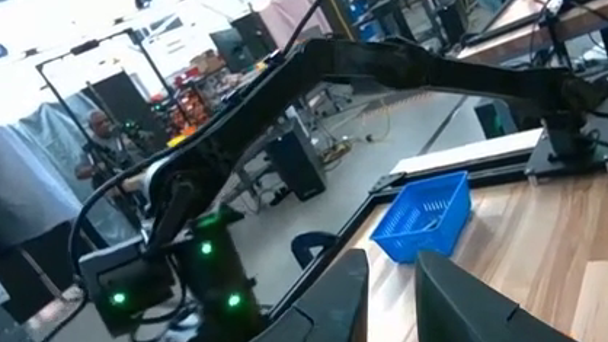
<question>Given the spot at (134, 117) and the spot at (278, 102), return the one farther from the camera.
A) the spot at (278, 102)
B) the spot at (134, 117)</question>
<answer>B</answer>
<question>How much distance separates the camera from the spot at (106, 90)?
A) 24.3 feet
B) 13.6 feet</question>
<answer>B</answer>
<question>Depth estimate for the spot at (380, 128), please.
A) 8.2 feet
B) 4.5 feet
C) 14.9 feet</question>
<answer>C</answer>
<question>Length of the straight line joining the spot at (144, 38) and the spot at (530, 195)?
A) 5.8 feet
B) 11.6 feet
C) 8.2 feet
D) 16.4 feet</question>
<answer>D</answer>
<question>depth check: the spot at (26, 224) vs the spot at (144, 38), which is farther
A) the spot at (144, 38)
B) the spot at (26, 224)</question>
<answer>A</answer>
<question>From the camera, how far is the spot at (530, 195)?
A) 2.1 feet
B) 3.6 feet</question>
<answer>A</answer>
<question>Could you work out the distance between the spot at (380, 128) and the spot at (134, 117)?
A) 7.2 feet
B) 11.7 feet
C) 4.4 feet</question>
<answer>A</answer>
